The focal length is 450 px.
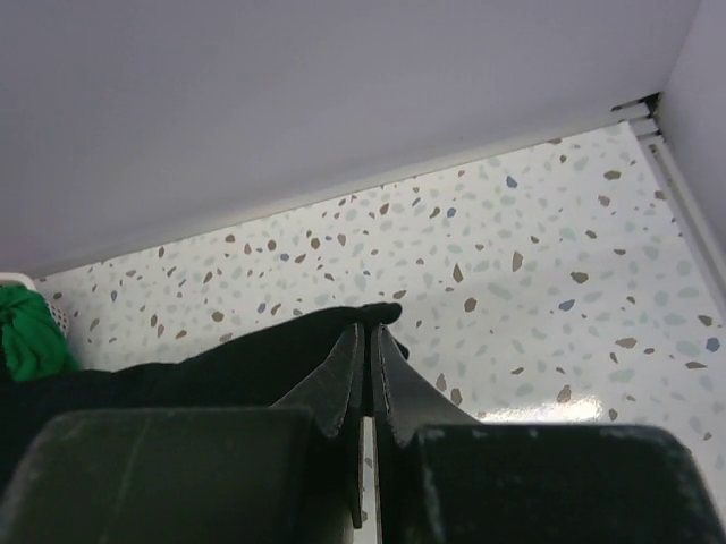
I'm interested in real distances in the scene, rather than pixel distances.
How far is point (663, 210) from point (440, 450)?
61.1cm

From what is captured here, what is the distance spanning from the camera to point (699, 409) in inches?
17.38

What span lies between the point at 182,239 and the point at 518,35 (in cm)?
56.7

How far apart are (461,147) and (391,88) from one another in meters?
0.147

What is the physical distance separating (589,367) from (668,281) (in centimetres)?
13.5

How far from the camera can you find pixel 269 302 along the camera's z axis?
0.630 metres

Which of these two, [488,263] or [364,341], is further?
[488,263]

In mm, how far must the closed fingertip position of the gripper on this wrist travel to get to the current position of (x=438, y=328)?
409

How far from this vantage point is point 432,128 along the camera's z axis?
0.615 meters

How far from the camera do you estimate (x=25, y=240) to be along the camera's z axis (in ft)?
2.414

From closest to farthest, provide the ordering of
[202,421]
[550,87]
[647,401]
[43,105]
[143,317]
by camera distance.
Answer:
[202,421] < [647,401] < [43,105] < [550,87] < [143,317]

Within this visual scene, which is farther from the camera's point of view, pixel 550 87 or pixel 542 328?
pixel 550 87

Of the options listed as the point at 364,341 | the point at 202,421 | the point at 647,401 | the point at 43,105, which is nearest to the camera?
the point at 202,421

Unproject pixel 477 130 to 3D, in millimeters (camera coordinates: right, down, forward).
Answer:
(148, -209, 628)

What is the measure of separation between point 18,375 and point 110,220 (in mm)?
262

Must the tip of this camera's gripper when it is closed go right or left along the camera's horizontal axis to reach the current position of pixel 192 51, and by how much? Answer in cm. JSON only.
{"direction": "left", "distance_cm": 19.0}

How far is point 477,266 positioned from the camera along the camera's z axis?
0.566 m

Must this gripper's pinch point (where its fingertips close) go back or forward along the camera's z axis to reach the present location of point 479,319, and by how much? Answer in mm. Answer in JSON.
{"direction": "forward", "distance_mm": 390}

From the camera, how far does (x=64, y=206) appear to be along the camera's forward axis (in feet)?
2.196

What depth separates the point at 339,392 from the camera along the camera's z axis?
0.087 m

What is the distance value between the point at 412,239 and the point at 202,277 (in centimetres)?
32.6

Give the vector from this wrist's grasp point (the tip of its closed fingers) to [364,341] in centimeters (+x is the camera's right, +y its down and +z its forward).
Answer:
(-0.1, 0.0, -2.5)

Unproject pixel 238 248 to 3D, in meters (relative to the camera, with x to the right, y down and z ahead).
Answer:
(-0.204, -0.046, 0.683)

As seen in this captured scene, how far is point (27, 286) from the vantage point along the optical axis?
2.150 ft

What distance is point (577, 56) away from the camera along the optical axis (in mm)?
533

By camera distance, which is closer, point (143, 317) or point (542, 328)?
point (542, 328)

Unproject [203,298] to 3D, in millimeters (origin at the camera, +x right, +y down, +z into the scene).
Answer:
(-251, 29, 664)
